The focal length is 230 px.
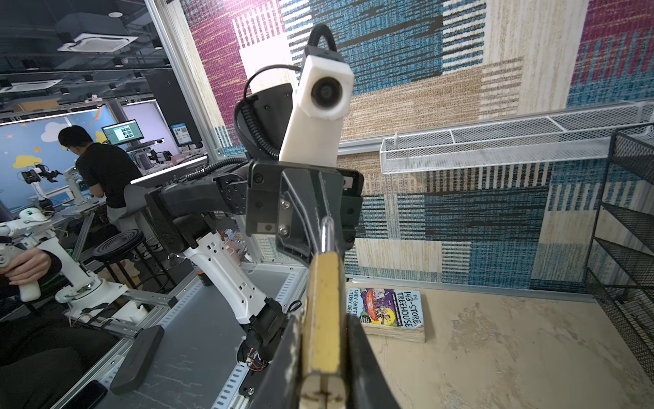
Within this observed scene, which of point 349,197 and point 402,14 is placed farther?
point 402,14

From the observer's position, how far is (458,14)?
0.42 m

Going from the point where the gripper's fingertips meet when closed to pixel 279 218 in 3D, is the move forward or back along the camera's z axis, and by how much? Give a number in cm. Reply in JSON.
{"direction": "forward", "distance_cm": 8.6}

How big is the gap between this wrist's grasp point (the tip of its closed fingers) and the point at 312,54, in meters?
0.16

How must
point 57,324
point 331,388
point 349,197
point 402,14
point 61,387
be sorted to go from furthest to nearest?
point 57,324
point 61,387
point 402,14
point 349,197
point 331,388

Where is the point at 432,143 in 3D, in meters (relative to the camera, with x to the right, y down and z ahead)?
(0.234, -0.117, 0.494)

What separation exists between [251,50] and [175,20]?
23.4 cm

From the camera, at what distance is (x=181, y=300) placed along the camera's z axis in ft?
2.73

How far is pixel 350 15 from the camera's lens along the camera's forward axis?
48.0 centimetres

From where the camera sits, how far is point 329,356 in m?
0.07

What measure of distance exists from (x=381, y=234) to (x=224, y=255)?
44.4 cm

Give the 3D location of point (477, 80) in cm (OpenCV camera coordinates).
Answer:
(30.9, -22.7, 46.1)

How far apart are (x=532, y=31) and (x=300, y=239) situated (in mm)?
545

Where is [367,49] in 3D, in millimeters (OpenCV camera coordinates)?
(95, -307, 497)

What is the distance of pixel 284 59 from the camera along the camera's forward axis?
562 mm

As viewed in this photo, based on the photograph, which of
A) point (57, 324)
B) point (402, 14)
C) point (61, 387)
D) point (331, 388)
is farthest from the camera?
point (57, 324)

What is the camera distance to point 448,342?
509mm

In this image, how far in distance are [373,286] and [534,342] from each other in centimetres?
35.1

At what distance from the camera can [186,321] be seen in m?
0.74

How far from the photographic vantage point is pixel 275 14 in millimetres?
524

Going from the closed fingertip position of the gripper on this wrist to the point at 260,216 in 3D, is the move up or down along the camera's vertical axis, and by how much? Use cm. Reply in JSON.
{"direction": "up", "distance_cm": 3.8}

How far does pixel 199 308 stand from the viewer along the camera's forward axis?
30.40 inches

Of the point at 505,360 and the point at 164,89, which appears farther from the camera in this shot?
the point at 164,89

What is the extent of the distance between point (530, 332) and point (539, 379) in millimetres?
95

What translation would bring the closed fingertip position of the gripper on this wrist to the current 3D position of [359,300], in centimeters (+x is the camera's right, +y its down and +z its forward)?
(9.9, 20.1, 53.6)

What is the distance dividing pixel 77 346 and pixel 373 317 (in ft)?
2.93

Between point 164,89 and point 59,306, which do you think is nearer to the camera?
point 164,89
